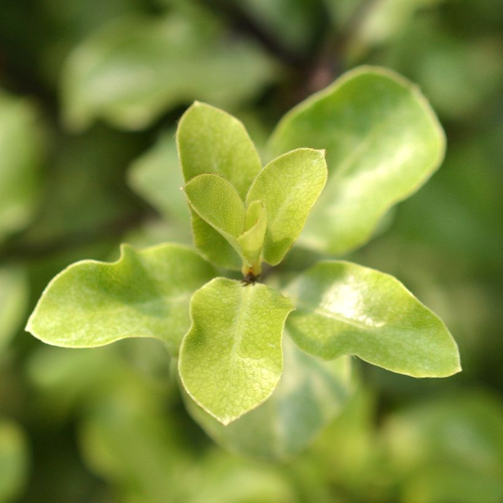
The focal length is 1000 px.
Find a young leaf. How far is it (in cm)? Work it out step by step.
Position in the image: (363, 151)
Edges: (326, 251), (392, 72)
Span in pixels = sqrt((392 - 326)^2 + (251 - 72)^2) = 191 px
True span ≈ 3.6 cm
Depth = focal length * true span / span in pixels = 1000 * 3.6 / 191 = 18.8 cm
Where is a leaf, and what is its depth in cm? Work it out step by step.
Position in the image: (159, 68)
Edges: (61, 84), (265, 53)
Span in pixels = sqrt((265 - 61)^2 + (84 - 53)^2) = 206 px
True span ≈ 5.5 cm
Depth = focal length * true span / span in pixels = 1000 * 5.5 / 206 = 26.7 cm
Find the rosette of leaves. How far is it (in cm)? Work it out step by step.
Position in the image: (257, 233)
Edges: (180, 380), (429, 107)
Span in pixels = sqrt((429 - 180)^2 + (380 - 107)^2) = 369 px
True span ≈ 6.4 cm
Depth = focal length * true span / span in pixels = 1000 * 6.4 / 369 = 17.3 cm
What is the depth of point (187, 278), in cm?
18.1
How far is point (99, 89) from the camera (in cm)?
26.2
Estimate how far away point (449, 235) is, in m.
0.29
